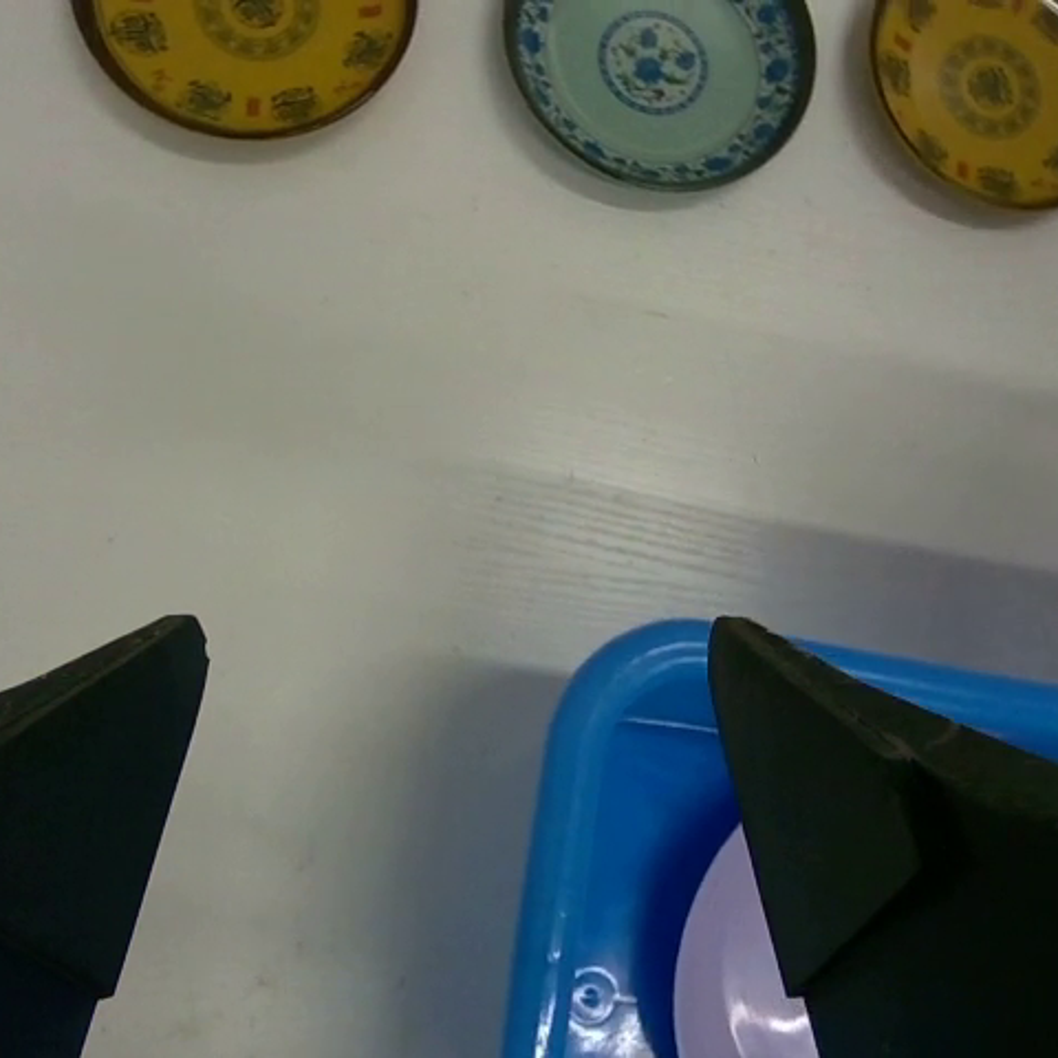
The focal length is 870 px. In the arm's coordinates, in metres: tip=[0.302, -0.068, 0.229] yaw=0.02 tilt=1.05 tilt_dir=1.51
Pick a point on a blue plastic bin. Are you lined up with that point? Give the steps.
Blue plastic bin: at (635, 814)
Where the gripper would land if it went straight down: (420, 658)
Error right in the picture ≈ 0.092 m
Error up in the picture ≈ -0.067 m
Picture right, in the arm's axes = (cos(yaw), sin(yaw)) = (cos(0.02), sin(0.02)) = (1.000, 0.020)
Picture up, in the arm's axes = (-sin(yaw), cos(yaw)) = (-0.020, 1.000)
Move = error right × picture right + error up × picture up = 0.092 × (1.000, 0.020) + (-0.067) × (-0.020, 1.000) = (0.093, -0.065) m
Target = tip + move = (0.302, -0.068) + (0.093, -0.065) = (0.395, -0.133) m
Length of the move = √(0.093² + (-0.065)²) = 0.113 m
Lined up (within 0.02 m)? 0.113 ≥ 0.02, so no
